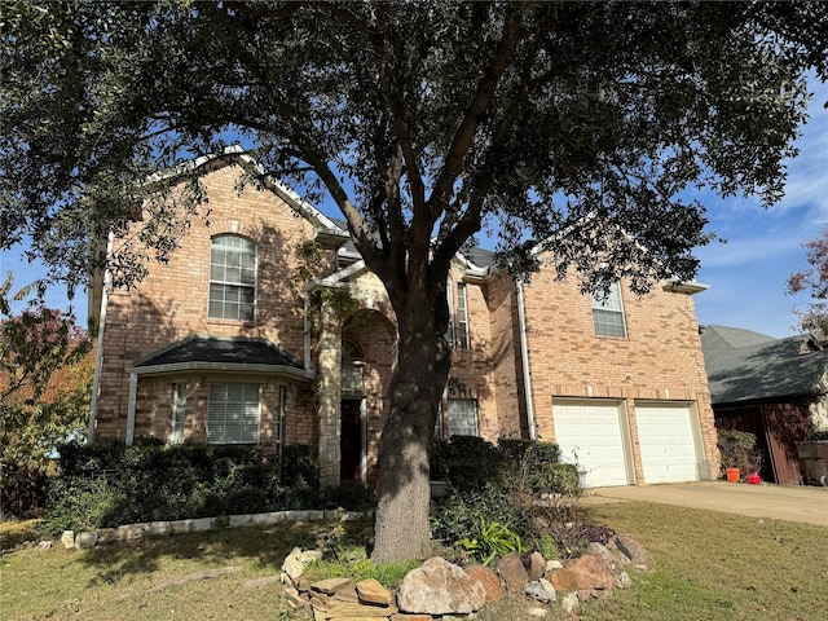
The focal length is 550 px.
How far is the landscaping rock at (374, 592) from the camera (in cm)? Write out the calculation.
Edge pixels: (356, 592), (392, 593)
True size: about 36.5 cm
Size in the image = sqrt((392 - 356)^2 + (593 - 592)^2) = 36 px
Distance = focal length * true size / size in the image = 550 * 36.5 / 36 = 557.6 cm
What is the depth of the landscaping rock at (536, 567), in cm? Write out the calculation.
Edge pixels: (534, 550), (534, 579)
True size: about 33.9 cm
Size in the image = 579 - 550 = 29 px
Distance = focal length * true size / size in the image = 550 * 33.9 / 29 = 642.9 cm
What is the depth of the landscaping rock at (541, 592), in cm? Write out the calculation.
Edge pixels: (523, 590), (555, 590)
True size: about 35.1 cm
Size in the image = 555 - 523 = 32 px
Distance = focal length * true size / size in the image = 550 * 35.1 / 32 = 603.3 cm
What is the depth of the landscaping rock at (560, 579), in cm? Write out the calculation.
Edge pixels: (546, 576), (577, 576)
True size: about 35.1 cm
Size in the image = 577 - 546 = 31 px
Distance = focal length * true size / size in the image = 550 * 35.1 / 31 = 622.7 cm
